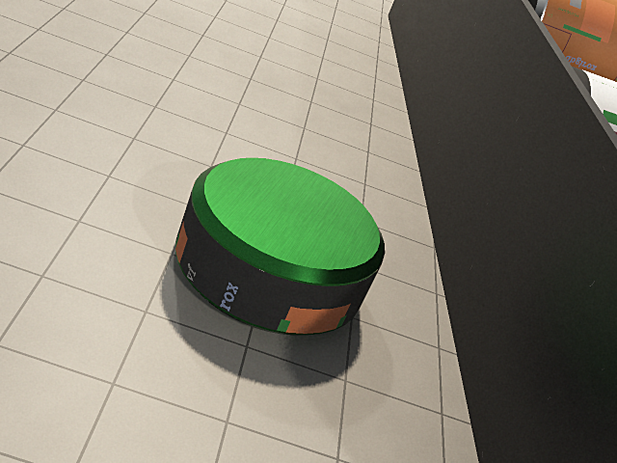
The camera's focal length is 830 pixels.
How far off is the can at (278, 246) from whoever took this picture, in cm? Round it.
Approximately 32 centimetres
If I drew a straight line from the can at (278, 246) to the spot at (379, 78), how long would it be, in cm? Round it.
Approximately 31 centimetres
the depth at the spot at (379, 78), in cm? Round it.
Approximately 60 centimetres
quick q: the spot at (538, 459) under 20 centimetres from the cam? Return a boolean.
False
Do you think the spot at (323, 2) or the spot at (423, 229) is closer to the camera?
The spot at (423, 229)
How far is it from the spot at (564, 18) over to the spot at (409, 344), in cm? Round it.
Approximately 27 centimetres
